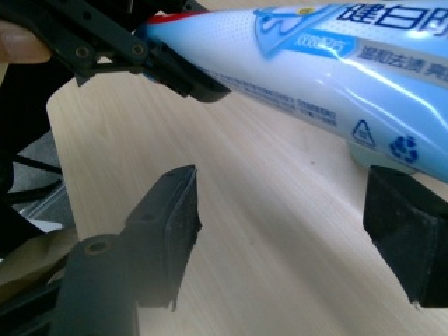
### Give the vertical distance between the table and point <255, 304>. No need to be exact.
about 0 cm

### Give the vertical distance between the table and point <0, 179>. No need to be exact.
about 2 cm

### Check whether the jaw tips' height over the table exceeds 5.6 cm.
yes

